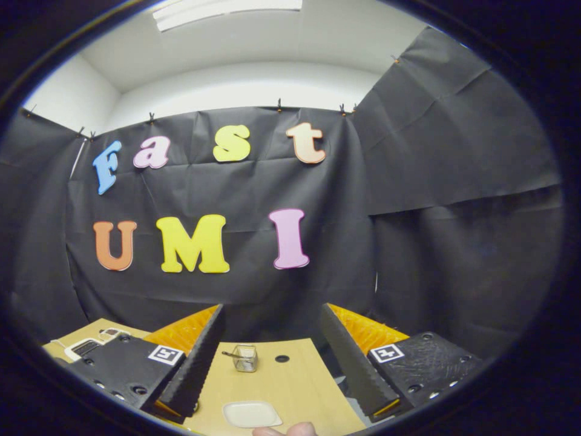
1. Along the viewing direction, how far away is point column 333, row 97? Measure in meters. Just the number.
1.046
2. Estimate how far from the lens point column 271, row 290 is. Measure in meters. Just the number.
0.859
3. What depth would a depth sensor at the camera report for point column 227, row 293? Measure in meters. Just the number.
0.820
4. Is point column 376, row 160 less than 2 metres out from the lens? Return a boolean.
True
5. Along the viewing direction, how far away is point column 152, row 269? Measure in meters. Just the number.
0.766
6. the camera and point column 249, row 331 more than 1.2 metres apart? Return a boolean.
False
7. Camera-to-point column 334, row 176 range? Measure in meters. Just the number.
0.954
